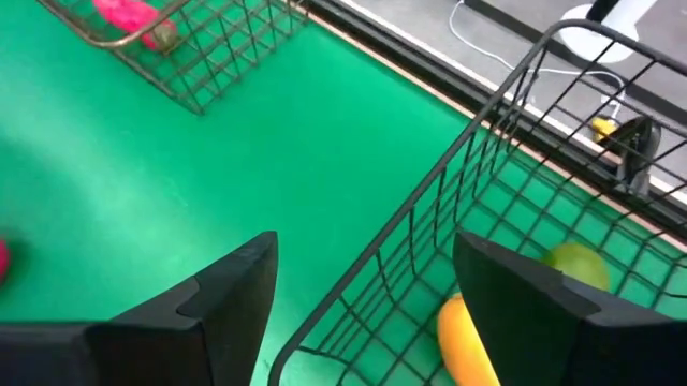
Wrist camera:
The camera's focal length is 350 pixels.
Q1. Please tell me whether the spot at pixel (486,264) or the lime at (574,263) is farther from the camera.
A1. The lime at (574,263).

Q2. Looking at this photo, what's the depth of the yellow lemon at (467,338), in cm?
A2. About 22.2cm.

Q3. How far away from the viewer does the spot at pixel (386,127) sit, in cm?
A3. About 33.8cm.

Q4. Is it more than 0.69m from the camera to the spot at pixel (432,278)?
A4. No.

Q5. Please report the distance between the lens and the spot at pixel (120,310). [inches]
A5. About 11.1in.

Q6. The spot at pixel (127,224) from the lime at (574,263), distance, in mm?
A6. About 355mm.

